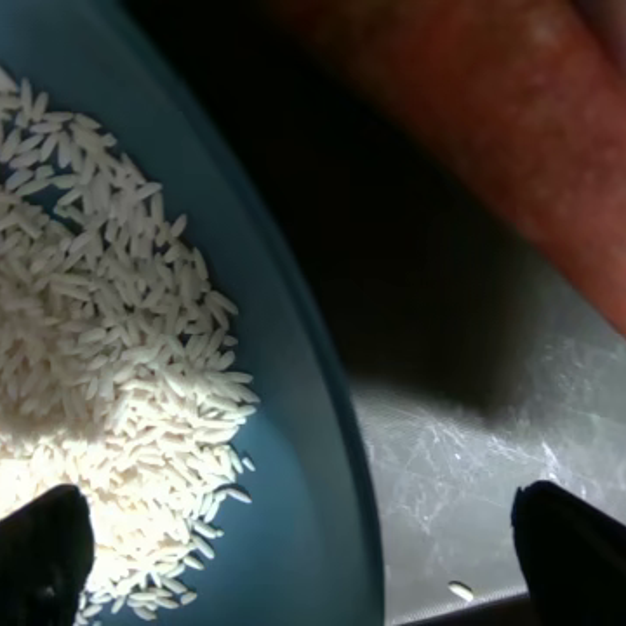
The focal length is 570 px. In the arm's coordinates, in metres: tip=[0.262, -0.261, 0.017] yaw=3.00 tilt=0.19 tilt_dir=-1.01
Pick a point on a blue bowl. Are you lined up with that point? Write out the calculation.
Blue bowl: at (296, 571)
Spot straight below the gripper: (303, 462)
Gap right in the picture ≈ -0.001 m
Gap up in the picture ≈ -0.027 m
Picture right, in the arm's axes = (cos(yaw), sin(yaw)) = (cos(3.00), sin(3.00)) = (-0.990, 0.141)
Picture up, in the arm's axes = (-sin(yaw), cos(yaw)) = (-0.141, -0.990)
Move = gap right × picture right + gap up × picture up = -0.001 × (-0.990, 0.141) + (-0.027) × (-0.141, -0.990) = (0.005, 0.027) m
Goal = tip + move = (0.262, -0.261) + (0.005, 0.027) = (0.267, -0.234) m
Distance to move = √(0.005² + 0.027²) = 0.027 m
Lined up (within 0.02 m)? 0.027 ≥ 0.02, so no
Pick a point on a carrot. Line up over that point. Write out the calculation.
Carrot: at (486, 72)
Spot straight below the gripper: (303, 462)
Gap right in the picture ≈ 0.023 m
Gap up in the picture ≈ 0.069 m
Picture right, in the arm's axes = (cos(yaw), sin(yaw)) = (cos(3.00), sin(3.00)) = (-0.990, 0.141)
Picture up, in the arm's axes = (-sin(yaw), cos(yaw)) = (-0.141, -0.990)
Move = gap right × picture right + gap up × picture up = 0.023 × (-0.990, 0.141) + 0.069 × (-0.141, -0.990) = (-0.032, -0.065) m
Goal = tip + move = (0.262, -0.261) + (-0.032, -0.065) = (0.230, -0.326) m
Distance to move = √((-0.032)² + (-0.065)²) = 0.072 m
Lined up before the move (within 0.02 m)? 0.072 ≥ 0.02, so no
